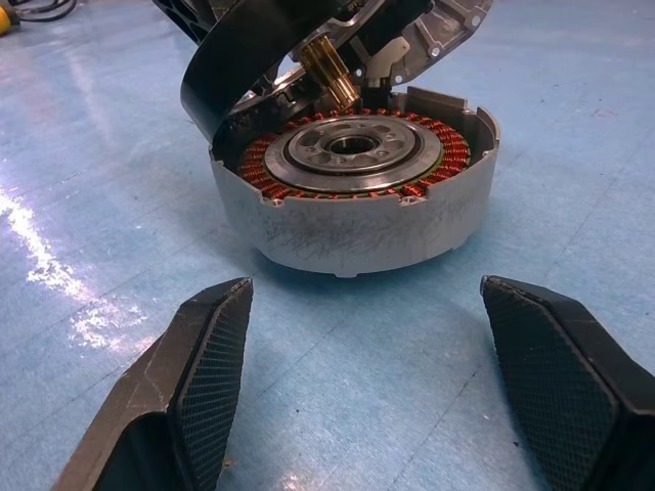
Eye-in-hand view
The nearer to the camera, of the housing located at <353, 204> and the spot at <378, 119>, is the housing located at <353, 204>.
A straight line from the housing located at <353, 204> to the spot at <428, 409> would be 5.3 cm long.
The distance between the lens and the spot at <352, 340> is 11.4 cm.
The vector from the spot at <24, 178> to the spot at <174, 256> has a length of 13.3 cm.
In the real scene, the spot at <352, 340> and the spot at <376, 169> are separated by 5.1 cm, point to point.
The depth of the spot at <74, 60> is 41.7 cm.
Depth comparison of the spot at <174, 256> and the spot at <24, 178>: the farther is the spot at <24, 178>.
